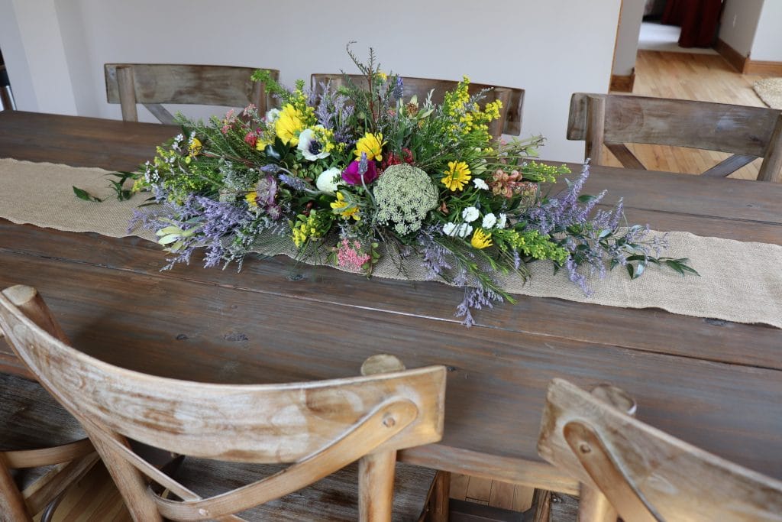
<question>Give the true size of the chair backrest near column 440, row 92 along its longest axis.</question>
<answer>Estimated 0.41 meters.</answer>
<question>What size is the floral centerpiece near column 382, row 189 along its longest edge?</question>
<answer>Estimated 0.80 meters.</answer>
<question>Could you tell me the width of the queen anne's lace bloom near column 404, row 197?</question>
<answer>0.09 meters</answer>
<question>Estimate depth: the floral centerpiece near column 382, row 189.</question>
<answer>Maybe 1.46 meters.</answer>
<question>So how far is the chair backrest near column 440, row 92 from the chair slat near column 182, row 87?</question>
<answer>0.56 meters or so.</answer>
